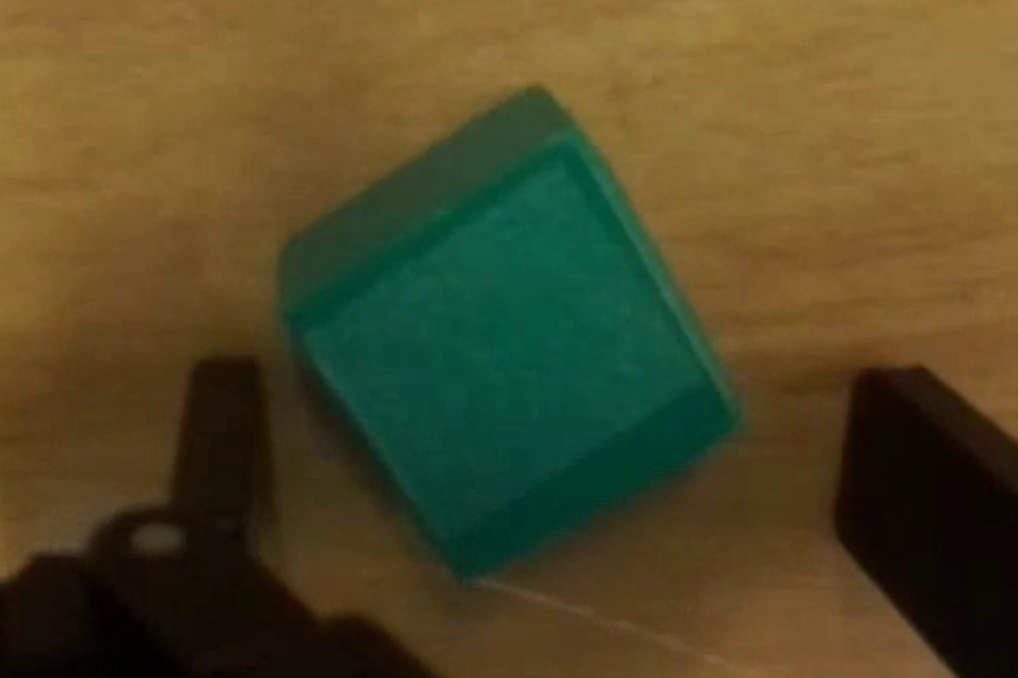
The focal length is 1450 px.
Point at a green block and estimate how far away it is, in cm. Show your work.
Location: (510, 340)
Edge pixels: (393, 172), (610, 509)
Size in the image = √((610 − 393)² + (509 − 172)²) = 401 px
Real size ≈ 4.1 cm
Distance from the camera = focal length × real size / size in the image = 1450 × 4.1 / 401 = 14.8 cm
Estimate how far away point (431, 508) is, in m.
0.144
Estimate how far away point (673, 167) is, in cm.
15.7
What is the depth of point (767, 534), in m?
0.168
